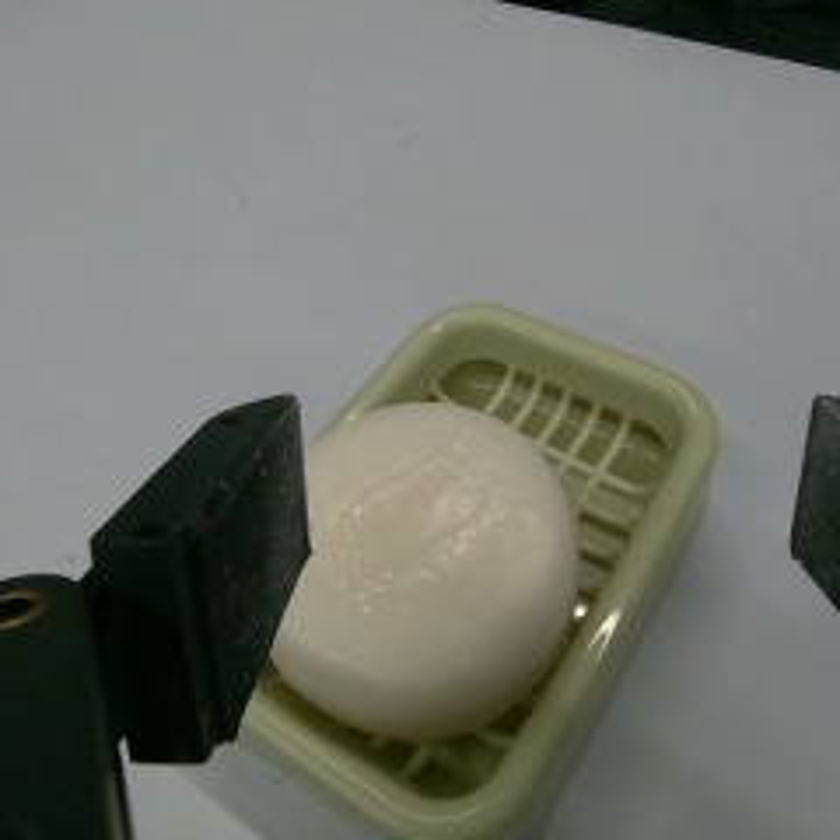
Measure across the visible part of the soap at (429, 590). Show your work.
Actual span ≈ 6.6 cm
Edge pixels: (403, 740), (462, 406)
Span in the image = sqrt((462 - 403)^2 + (740 - 406)^2) = 339 px
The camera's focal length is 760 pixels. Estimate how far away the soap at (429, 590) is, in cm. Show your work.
Distance from the camera = focal length * actual span / span in the image = 760 * 6.6 / 339 = 14.8 cm
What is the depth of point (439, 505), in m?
0.15
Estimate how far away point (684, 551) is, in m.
0.19
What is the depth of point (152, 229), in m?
0.29
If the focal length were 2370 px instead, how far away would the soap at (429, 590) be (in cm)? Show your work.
Distance from the camera = focal length * actual span / span in the image = 2370 * 6.6 / 339 = 46.1 cm
